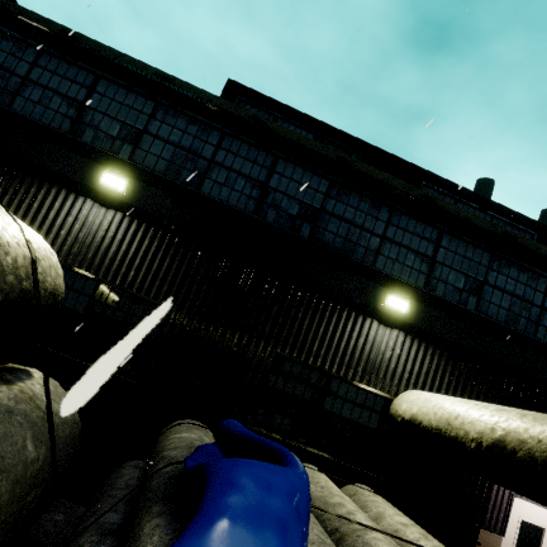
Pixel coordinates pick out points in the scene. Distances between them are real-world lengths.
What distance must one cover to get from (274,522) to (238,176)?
679 cm

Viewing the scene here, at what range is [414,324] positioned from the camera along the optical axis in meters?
8.33

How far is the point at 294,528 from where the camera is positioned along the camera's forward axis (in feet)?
8.89

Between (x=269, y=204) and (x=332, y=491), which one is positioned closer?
(x=332, y=491)

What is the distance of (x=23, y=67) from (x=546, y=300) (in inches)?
467

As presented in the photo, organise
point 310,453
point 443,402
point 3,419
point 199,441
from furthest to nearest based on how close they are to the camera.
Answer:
point 310,453
point 443,402
point 199,441
point 3,419

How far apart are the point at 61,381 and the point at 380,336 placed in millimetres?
6001

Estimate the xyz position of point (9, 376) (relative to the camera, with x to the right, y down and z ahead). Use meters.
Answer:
(-2.99, 1.17, 4.39)

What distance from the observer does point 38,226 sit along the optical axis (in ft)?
23.6

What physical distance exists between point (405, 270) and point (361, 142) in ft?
17.3

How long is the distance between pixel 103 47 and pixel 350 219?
5.95 m

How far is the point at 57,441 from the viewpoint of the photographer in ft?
14.2

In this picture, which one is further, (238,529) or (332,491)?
(332,491)

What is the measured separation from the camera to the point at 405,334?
27.1ft

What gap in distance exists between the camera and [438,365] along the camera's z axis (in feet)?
27.1

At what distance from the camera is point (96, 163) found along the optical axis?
762cm

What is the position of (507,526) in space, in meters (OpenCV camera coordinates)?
(5.70, 6.20, 9.99)

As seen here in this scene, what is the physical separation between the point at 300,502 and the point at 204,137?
23.4 ft

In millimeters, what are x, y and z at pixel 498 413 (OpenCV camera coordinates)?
(3031, 1907, 5588)

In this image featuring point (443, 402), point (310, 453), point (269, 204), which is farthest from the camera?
point (269, 204)

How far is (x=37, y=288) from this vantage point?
14.5ft

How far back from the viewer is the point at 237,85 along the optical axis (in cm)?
1184

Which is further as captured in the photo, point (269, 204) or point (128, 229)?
point (269, 204)
